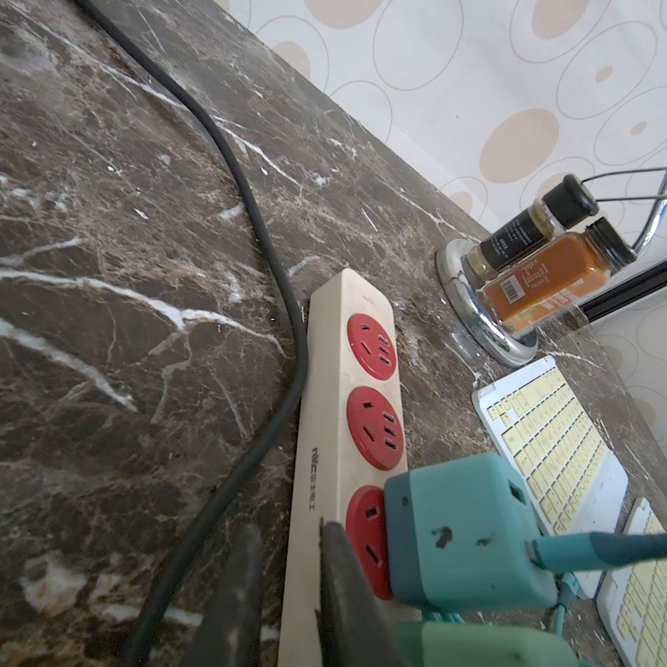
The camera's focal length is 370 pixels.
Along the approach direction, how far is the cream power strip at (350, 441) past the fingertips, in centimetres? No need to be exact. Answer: 6
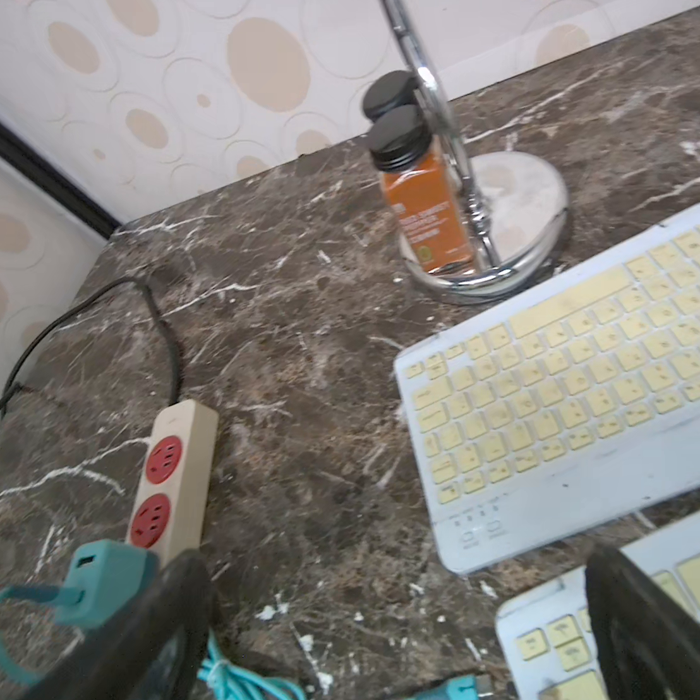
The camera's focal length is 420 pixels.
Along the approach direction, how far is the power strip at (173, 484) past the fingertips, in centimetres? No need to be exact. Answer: 18
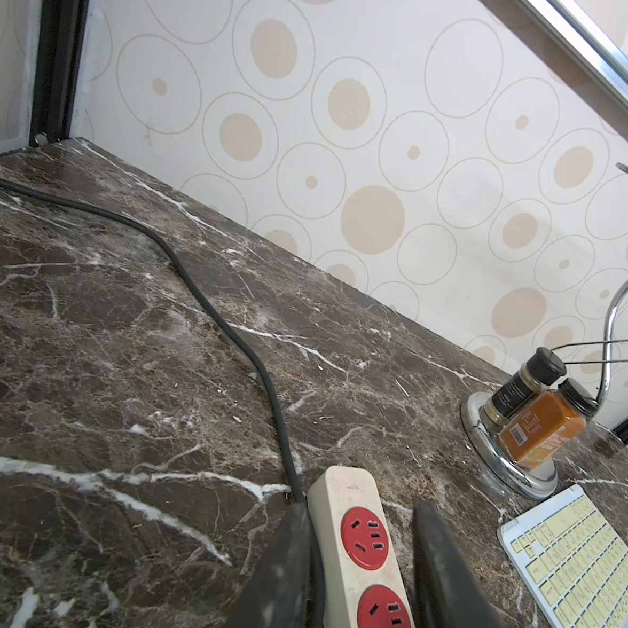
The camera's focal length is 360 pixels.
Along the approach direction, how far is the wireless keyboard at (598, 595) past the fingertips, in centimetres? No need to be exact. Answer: 14
